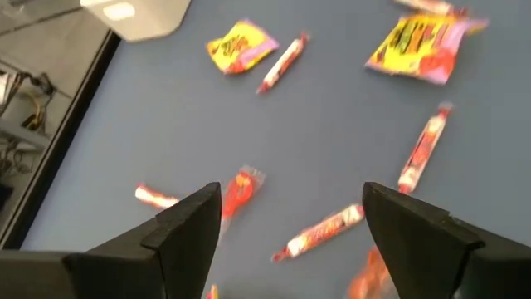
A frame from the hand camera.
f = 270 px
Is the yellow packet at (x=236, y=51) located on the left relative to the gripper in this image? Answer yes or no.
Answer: yes
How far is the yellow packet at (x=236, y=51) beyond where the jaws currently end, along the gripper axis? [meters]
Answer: Along the tool axis, the yellow packet at (x=236, y=51) sits beyond the tool tip by 0.265 meters.
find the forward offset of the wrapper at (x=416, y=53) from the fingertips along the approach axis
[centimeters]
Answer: To be level with the wrapper at (x=416, y=53), the gripper must still advance 15.8 centimeters.
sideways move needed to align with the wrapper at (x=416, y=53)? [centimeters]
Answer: Lining my fingers up with the wrapper at (x=416, y=53) takes a sideways move of 12.2 centimeters right.
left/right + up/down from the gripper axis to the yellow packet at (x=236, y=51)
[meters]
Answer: To center the yellow packet at (x=236, y=51) on the tool axis, the gripper moves 0.050 meters left and 0.059 meters up.
